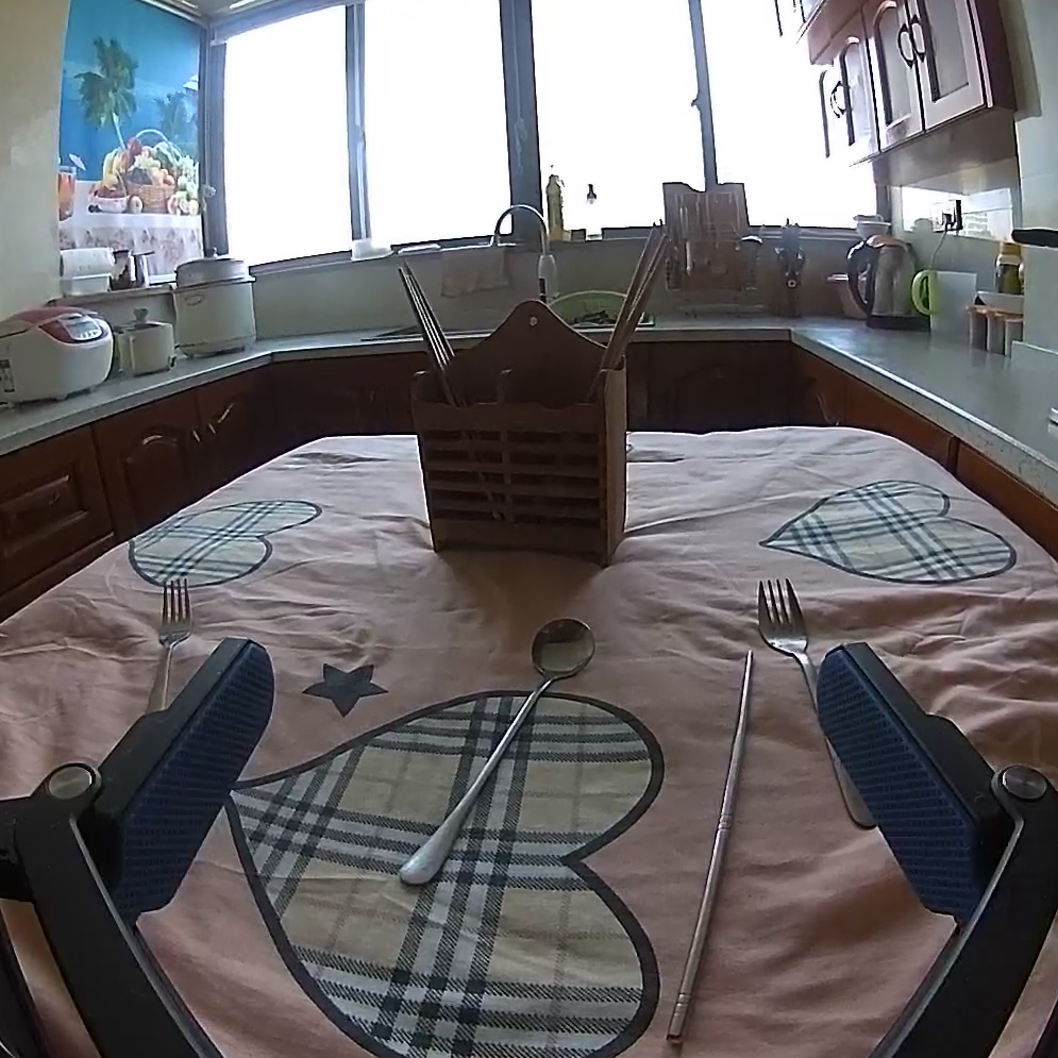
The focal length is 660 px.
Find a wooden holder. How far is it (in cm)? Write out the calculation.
Pixel: (524, 469)
Endpoints: (518, 306), (518, 549)
Size in pixels = 549 - 306 = 243 px
Physical size ≈ 18.7 cm
Depth = focal length · physical size / size in pixels = 660 · 18.7 / 243 = 50.8 cm
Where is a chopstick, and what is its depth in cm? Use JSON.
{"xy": [725, 815], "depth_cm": 22.4}
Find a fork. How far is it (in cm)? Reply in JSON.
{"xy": [778, 604], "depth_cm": 37.1}
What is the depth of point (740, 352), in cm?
155.4
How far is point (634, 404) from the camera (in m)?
1.637
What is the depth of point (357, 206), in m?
2.336
